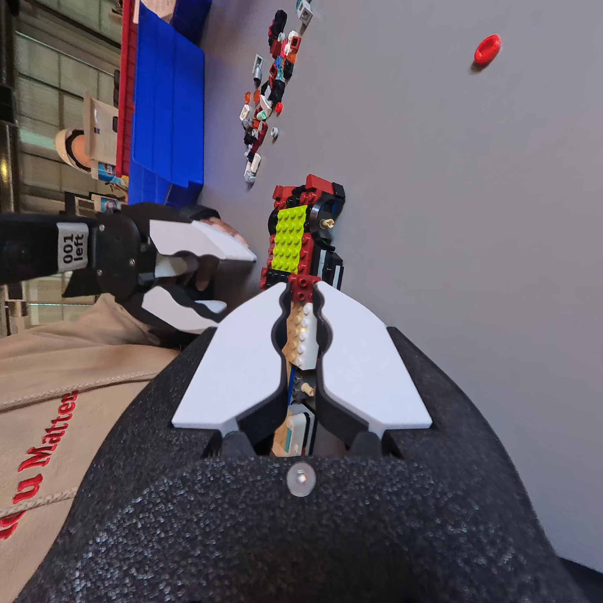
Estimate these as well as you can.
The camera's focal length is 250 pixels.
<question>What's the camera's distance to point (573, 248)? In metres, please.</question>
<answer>around 0.076 metres</answer>
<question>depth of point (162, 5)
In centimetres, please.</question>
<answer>around 49.3 centimetres</answer>
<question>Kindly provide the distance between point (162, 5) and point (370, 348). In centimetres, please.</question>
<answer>around 77.8 centimetres</answer>
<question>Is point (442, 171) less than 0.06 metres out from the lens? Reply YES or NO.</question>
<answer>NO</answer>
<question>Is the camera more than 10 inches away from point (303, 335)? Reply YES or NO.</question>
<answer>NO</answer>
